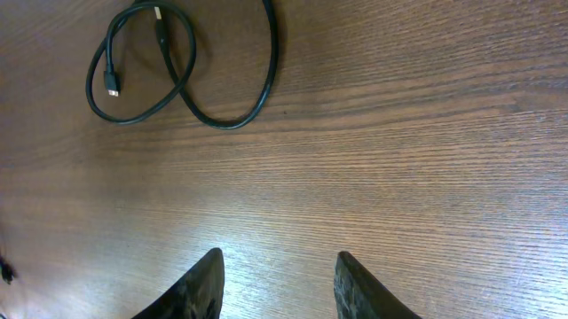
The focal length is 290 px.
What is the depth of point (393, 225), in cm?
19.8
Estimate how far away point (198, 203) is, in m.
0.290
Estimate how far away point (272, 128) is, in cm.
23.4
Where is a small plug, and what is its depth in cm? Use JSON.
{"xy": [111, 78], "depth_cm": 31.4}
